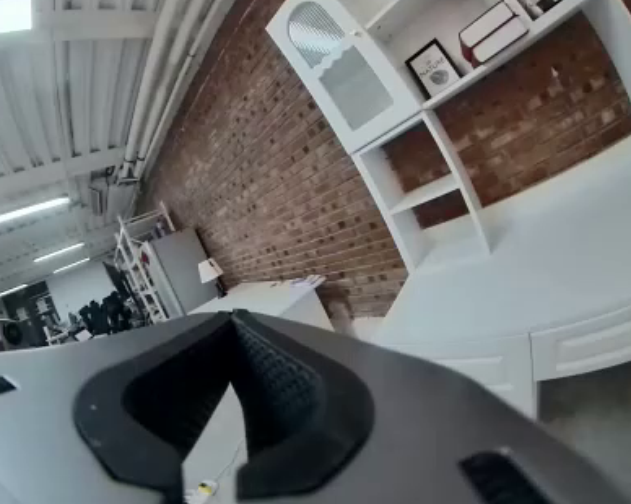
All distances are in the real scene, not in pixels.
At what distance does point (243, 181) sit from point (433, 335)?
63.26 inches

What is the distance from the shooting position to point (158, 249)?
212.0 cm

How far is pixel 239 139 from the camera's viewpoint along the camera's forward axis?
1.601m

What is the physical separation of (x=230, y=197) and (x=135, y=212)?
328.6cm

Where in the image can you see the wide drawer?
(628,332)

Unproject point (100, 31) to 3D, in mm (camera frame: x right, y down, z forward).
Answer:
(-1308, -1401, 761)

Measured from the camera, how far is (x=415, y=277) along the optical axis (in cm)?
94.5

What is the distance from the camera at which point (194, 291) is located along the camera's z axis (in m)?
2.297

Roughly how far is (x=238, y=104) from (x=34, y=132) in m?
2.248

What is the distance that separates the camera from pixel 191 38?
116.9 centimetres

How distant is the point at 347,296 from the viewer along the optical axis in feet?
5.531

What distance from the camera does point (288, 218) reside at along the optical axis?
5.495 ft

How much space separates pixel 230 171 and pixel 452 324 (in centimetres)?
176.5

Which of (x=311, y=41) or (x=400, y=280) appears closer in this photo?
(x=311, y=41)

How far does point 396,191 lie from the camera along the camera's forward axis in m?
1.050

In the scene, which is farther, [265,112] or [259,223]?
[259,223]

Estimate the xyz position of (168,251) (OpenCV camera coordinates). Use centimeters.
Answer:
(-144.5, 4.4, 218.6)
